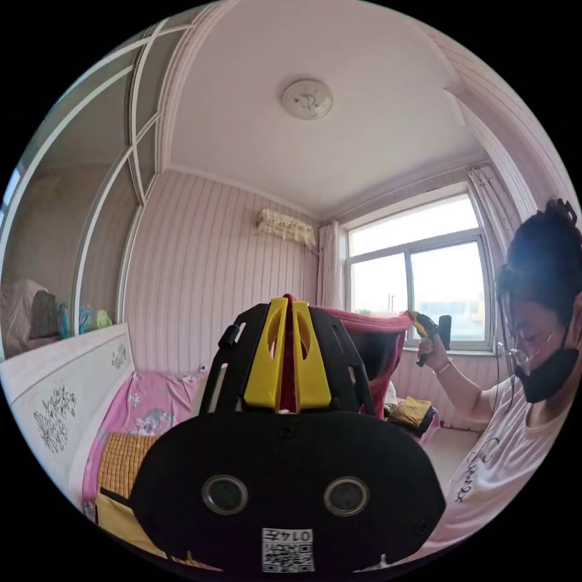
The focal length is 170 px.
The distance between the lens and the surface at (317, 385) is 6.6 cm.
The camera sees the surface at (325, 393) at a depth of 6.3 cm.
The surface at (318, 399) sits 6.0 cm from the camera.
